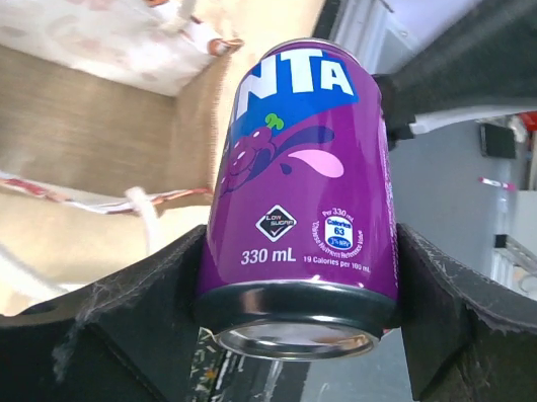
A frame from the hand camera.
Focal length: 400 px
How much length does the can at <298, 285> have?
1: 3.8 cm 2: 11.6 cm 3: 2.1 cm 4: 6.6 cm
2: 11.6 cm
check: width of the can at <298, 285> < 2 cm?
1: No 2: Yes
1: No
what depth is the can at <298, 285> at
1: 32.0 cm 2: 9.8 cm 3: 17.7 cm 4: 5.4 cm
2: 9.8 cm
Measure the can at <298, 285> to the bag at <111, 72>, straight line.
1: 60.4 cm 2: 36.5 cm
2: 36.5 cm
